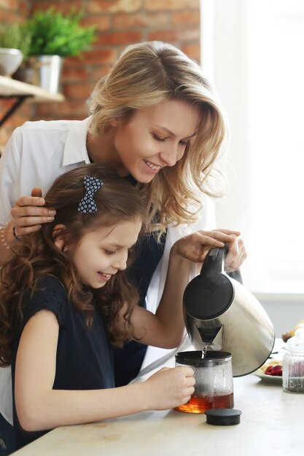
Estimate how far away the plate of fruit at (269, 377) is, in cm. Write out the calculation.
Endpoints: (253, 374), (281, 374)
True size: about 5.5 cm
Size in pixels = 281 - 253 = 28 px
Focal length: about 970 px
Depth = focal length * true size / size in pixels = 970 * 5.5 / 28 = 190.5 cm
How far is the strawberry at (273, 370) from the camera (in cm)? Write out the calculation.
Endpoints: (264, 371), (282, 371)
True size: about 3.6 cm
Size in pixels = 282 - 264 = 18 px
Depth = focal length * true size / size in pixels = 970 * 3.6 / 18 = 194.0 cm
